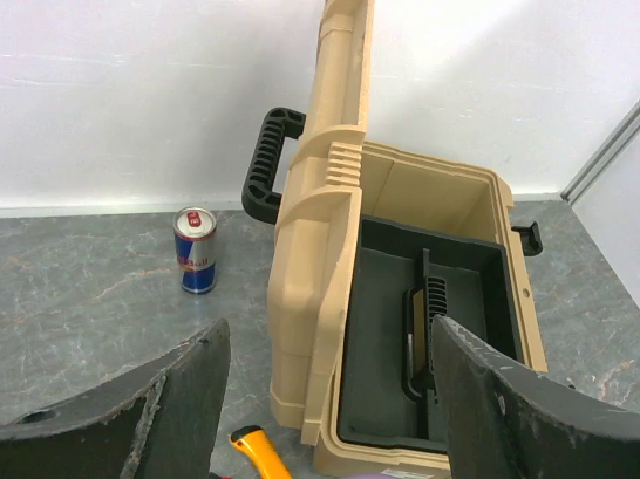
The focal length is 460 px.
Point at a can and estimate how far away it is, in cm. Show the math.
Pixel: (195, 224)
Edges: (176, 250), (213, 250)
Apparent span = 213 - 176 = 37 px
True span: about 4.7 cm
Distance from the camera = focal length * true span / apparent span = 460 * 4.7 / 37 = 58.4 cm
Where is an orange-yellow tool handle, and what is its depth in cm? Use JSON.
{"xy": [250, 439], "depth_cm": 54.0}
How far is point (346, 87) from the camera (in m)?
0.338
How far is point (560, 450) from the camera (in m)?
0.065
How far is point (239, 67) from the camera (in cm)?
60.9
